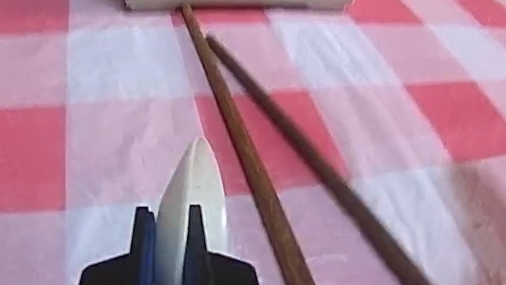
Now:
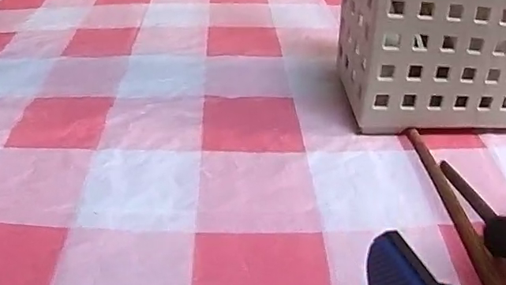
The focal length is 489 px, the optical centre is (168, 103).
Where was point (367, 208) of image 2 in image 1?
[117, 80]
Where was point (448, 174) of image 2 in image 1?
[214, 47]
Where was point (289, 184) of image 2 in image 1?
[42, 62]
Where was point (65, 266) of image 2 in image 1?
out of view
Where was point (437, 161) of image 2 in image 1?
[204, 35]
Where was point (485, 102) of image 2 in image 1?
out of view
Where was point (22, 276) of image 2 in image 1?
out of view
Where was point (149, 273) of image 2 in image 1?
out of view
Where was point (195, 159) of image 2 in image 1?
out of view
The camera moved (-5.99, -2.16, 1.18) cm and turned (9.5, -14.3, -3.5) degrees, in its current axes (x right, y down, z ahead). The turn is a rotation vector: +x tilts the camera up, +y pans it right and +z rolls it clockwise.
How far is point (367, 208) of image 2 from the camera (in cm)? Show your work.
In image 1: (117, 80)
Lens distortion: too large to triangulate
Estimated depth ≈ 21.0 cm
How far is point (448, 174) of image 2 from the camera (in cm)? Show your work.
In image 1: (214, 47)
Lens distortion: too large to triangulate
Estimated depth ≈ 22.1 cm
